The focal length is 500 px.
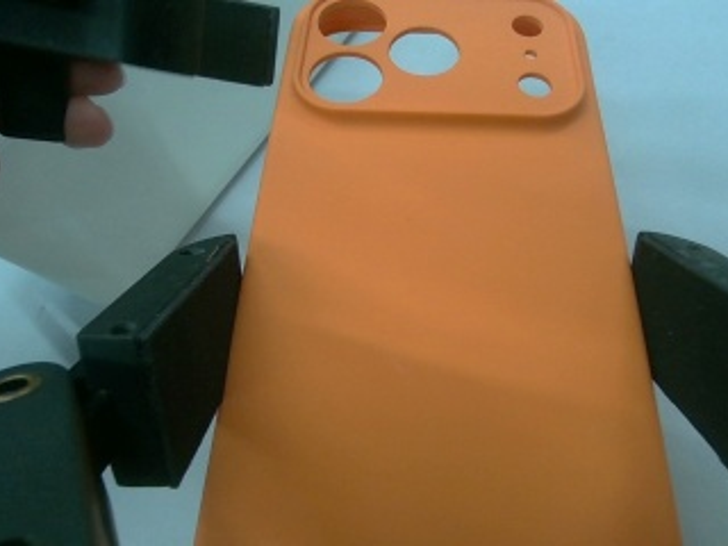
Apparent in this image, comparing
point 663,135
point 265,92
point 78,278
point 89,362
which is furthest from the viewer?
point 265,92

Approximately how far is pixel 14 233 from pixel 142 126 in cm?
7.1

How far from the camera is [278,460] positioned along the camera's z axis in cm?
7.9

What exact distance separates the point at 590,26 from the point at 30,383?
0.251 meters

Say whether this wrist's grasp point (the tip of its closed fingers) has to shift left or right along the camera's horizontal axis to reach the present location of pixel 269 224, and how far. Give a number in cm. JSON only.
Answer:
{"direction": "left", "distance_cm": 3.5}

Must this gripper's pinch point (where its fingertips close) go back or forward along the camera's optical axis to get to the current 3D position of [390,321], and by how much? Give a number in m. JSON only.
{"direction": "back", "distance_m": 0.025}

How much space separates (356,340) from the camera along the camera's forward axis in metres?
0.085

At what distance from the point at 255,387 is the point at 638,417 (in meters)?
0.063

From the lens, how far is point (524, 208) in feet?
0.302

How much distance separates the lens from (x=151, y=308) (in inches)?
2.79

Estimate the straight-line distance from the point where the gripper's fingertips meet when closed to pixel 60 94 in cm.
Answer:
13.3

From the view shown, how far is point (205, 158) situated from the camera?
266 mm

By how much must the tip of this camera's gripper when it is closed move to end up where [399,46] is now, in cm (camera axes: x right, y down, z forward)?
(0.4, -13.9, 17.7)

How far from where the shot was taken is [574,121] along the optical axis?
0.322 ft

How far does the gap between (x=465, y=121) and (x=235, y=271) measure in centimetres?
5.4

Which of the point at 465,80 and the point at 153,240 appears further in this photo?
the point at 153,240

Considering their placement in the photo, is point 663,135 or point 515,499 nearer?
point 515,499

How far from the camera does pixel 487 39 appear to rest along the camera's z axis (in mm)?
107

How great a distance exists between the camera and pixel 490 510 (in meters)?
0.074

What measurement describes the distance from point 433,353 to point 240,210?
0.209 metres

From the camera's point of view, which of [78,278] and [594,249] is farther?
[78,278]

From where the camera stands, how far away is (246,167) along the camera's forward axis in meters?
0.288

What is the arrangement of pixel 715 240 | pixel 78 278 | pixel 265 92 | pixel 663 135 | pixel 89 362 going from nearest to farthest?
pixel 89 362, pixel 715 240, pixel 663 135, pixel 78 278, pixel 265 92

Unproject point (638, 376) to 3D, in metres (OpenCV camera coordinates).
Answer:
(0.046, 0.017, 0.079)

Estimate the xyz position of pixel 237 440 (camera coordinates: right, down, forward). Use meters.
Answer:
(-0.020, 0.027, 0.081)

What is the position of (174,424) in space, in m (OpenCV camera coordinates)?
(-0.026, 0.021, 0.071)
